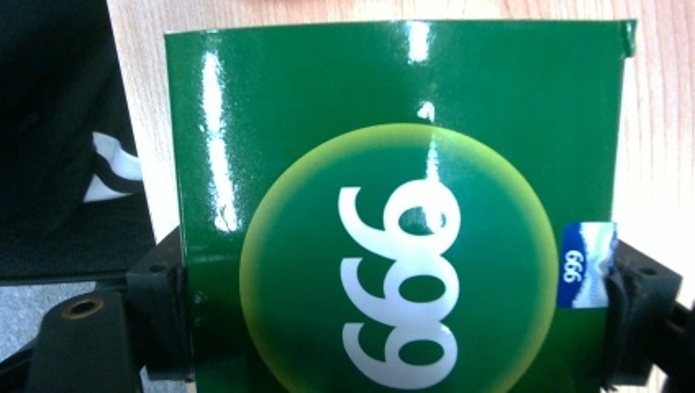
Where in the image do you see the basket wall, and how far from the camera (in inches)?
I can't spot any basket wall.
Depth estimate for point (x=669, y=257), please. Tell me briefly.
Roughly 5.7 inches from the viewpoint.
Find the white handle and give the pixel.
This image doesn't seem to have a white handle in it.
Give the pixel coordinates of the glossy green carton.
(x=394, y=203)
Find the distance between point (x=690, y=154) and the camera. Tell me briefly.
Roughly 5.4 inches from the viewpoint.
